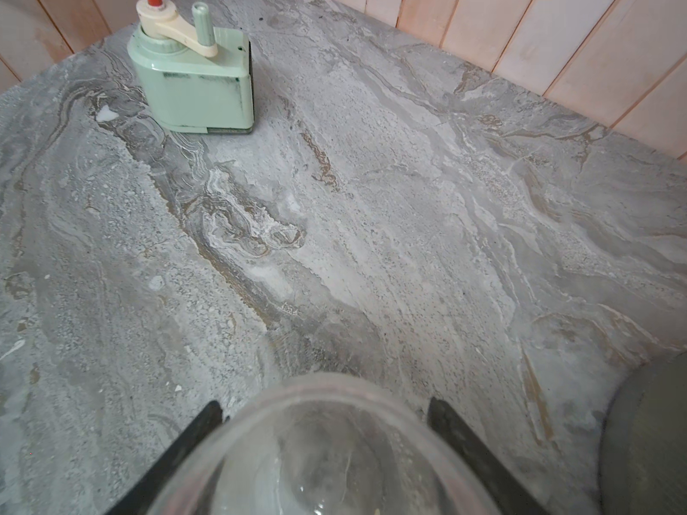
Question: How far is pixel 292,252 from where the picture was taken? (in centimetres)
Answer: 22 centimetres

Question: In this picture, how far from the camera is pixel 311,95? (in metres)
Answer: 0.29 metres

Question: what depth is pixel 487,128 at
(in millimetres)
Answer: 294 millimetres

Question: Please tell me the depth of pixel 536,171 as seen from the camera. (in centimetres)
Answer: 27 centimetres

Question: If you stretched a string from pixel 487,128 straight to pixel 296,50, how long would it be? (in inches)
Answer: 9 inches

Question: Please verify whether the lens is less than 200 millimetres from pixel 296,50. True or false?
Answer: false

